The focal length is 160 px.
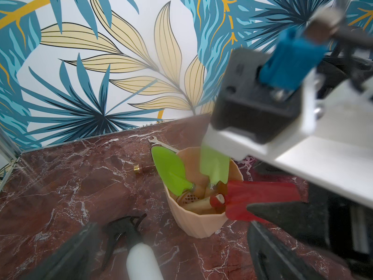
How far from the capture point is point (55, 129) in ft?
1.63

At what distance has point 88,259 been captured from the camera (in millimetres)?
83

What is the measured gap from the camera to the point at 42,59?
38.7 centimetres

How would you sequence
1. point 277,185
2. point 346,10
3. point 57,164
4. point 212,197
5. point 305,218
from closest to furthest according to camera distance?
point 305,218
point 277,185
point 212,197
point 57,164
point 346,10

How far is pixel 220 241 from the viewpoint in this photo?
1.042 feet

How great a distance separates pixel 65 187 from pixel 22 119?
274mm

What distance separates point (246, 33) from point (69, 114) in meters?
0.66

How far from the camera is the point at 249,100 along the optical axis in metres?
0.07

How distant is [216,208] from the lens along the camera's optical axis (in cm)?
26.0

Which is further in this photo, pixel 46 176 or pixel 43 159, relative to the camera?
pixel 43 159

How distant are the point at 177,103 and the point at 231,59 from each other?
54.3 cm

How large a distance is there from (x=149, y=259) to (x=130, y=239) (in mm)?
50

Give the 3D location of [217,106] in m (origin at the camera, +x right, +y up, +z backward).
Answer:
(0.014, 0.015, -0.077)

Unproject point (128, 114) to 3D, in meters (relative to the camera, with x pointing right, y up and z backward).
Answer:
(-0.217, 0.088, -0.567)

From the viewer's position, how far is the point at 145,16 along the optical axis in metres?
0.43

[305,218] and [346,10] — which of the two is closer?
[305,218]

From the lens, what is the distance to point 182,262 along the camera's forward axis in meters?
0.29
